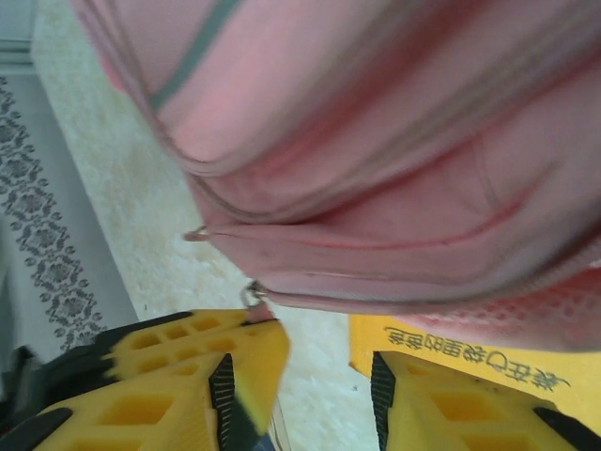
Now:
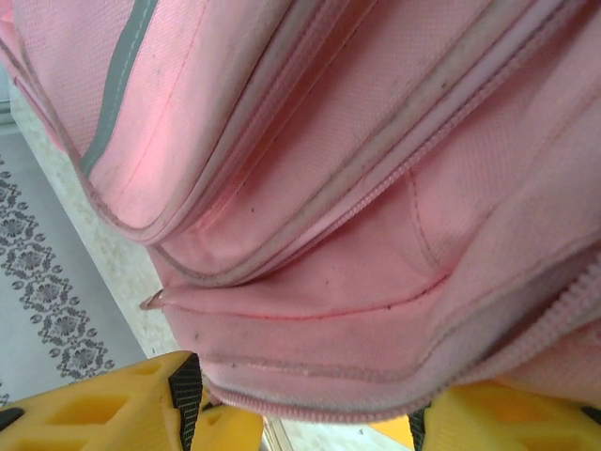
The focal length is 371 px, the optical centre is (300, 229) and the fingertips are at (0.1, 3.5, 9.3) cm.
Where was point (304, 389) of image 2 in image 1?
[380, 289]
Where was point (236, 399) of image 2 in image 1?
[307, 300]
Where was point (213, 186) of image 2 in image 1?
[305, 125]
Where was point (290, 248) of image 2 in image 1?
[364, 185]
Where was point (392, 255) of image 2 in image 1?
[454, 199]
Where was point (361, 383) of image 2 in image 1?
[434, 285]
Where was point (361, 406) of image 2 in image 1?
[435, 297]
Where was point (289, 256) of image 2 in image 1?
[356, 196]
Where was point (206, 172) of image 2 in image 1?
[302, 111]
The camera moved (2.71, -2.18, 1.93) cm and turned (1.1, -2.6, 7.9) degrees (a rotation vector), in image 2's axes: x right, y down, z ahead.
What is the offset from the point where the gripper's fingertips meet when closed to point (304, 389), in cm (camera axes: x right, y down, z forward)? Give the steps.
Match in image 1: (380, 289)
Lens distortion: small
With the camera's turn undone = (380, 289) rotated by (-1.1, 2.6, -7.9) degrees = (406, 284)
Shift in y = 284 − 389 = -105 px
Pixels from centre = 284 − 229 = 55 px
Depth = (focal length × move down − pixels from centre × move ahead) ÷ shift = (371 × (-2.18) − 55 × 1.93) ÷ (-105) = (-808.78 − 106.15) ÷ (-105) = -914.93 ÷ (-105) = 8.7 cm
Right of the camera = (x − centre x) × depth ÷ focal length = (304 − 300) × 8.7 ÷ 371 = 0.1 cm
Down from the camera = (y − centre y) × depth ÷ focal length = (389 − 229) × 8.7 ÷ 371 = 3.8 cm
Offset = (right, down, depth) − fingertips = (0.1, 3.8, 8.7) − (0.1, 3.5, 9.3) = (0.0, 0.3, -0.6) cm
If I closed now, would that point be between the fingertips? yes
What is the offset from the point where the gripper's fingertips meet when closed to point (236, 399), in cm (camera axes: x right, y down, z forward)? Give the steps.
Match in image 1: (307, 300)
Lens distortion: small
With the camera's turn undone = (307, 300) rotated by (-1.1, 2.6, -7.9) degrees = (334, 305)
Shift in x = 334 − 236 = 98 px
Pixels from centre = 334 − 300 = 34 px
Depth = (focal length × move right − pixels from centre × move ahead) ÷ shift = (371 × 2.71 − 34 × 1.93) ÷ 98 = (1005.41 − 65.62) ÷ 98 = 939.79 ÷ 98 = 9.6 cm
Right of the camera = (x − centre x) × depth ÷ focal length = (236 − 300) × 9.6 ÷ 371 = -1.7 cm
Down from the camera = (y − centre y) × depth ÷ focal length = (399 − 229) × 9.6 ÷ 371 = 4.4 cm
Offset = (right, down, depth) − fingertips = (-1.7, 4.4, 9.6) − (0.1, 3.5, 9.3) = (-1.8, 0.9, 0.3) cm
If I closed now, would that point be between the fingertips? yes
